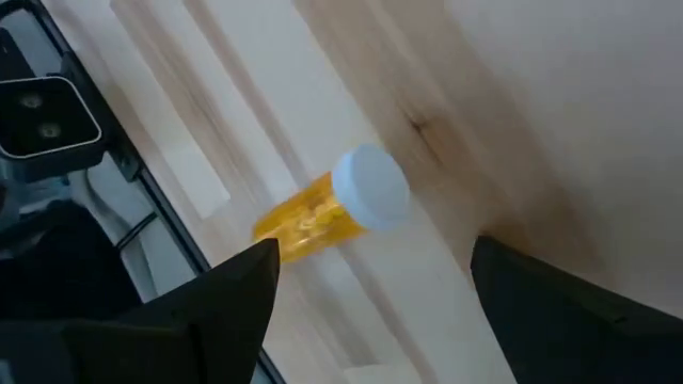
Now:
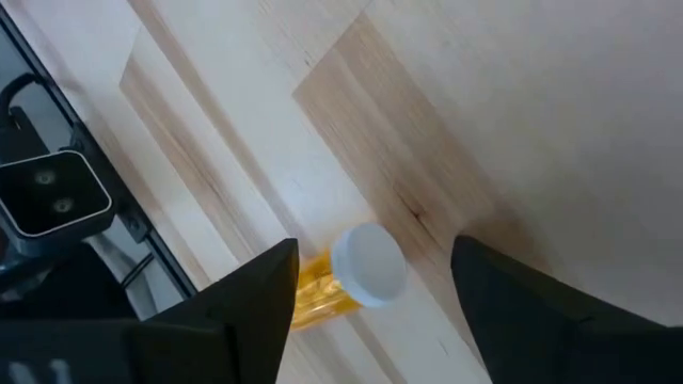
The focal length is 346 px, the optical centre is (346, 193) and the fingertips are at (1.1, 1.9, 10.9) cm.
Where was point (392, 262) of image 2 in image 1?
[394, 186]
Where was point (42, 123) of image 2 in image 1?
[31, 51]
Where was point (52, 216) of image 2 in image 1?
[39, 139]
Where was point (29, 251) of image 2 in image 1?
[15, 175]
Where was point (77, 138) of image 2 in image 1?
[67, 66]
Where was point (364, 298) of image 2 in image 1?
[364, 220]
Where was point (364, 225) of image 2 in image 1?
[365, 146]
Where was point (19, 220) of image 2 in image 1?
[4, 141]
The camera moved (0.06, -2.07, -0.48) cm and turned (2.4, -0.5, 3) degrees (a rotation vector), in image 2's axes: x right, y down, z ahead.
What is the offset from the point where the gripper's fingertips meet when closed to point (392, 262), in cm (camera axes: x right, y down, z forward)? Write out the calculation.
Same point in image 1: (394, 186)
Lens distortion: small
Without the rotation = (394, 186) rotated by (-2.4, 0.5, -3) degrees = (397, 198)
Parallax in y = 198 - 262 = -64 px
Pixels from centre = 198 - 193 = 5 px
Depth = (focal length × move down - pixels from centre × move ahead) / parallax = (346 × (-2.07) - 5 × (-0.48)) / (-64) = (-716.22 - (-2.4)) / (-64) = -713.82 / (-64) = 11.2 cm
Right of the camera = (x - centre x) × depth / focal length = (392 - 346) × 11.2 / 346 = 1.5 cm
Down from the camera = (y - centre y) × depth / focal length = (262 - 193) × 11.2 / 346 = 2.2 cm
Offset = (right, down, depth) - fingertips = (1.5, 2.2, 11.2) - (1.1, 1.9, 10.9) = (0.4, 0.3, 0.3) cm
If I closed now, would that point be between the fingertips? yes
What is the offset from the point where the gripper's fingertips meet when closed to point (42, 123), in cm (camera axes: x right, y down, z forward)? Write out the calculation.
Same point in image 1: (31, 51)
Lens distortion: small
Without the rotation = (31, 51) rotated by (-2.4, 0.5, -3) degrees = (35, 85)
Parallax in y = 85 - 123 = -38 px
Pixels from centre = 85 - 193 = -108 px
Depth = (focal length × move down - pixels from centre × move ahead) / parallax = (346 × (-2.07) - (-108) × (-0.48)) / (-38) = (-716.22 - 51.84) / (-38) = -768.06 / (-38) = 20.2 cm
Right of the camera ≈ -18.0 cm
Down from the camera ≈ -4.2 cm
Offset = (right, down, depth) - fingertips = (-18.0, -4.2, 20.2) - (1.1, 1.9, 10.9) = (-19.1, -6.1, 9.3) cm
If I closed now, would that point be between the fingertips? no
